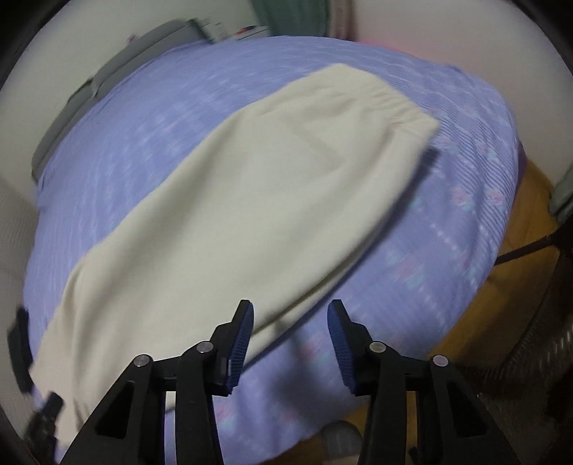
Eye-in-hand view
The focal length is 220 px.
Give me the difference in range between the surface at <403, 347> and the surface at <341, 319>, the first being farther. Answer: ~5.5 centimeters
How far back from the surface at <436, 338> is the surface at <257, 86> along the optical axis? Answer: ~26.1 centimeters
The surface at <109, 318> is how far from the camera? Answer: ~16.9 centimeters
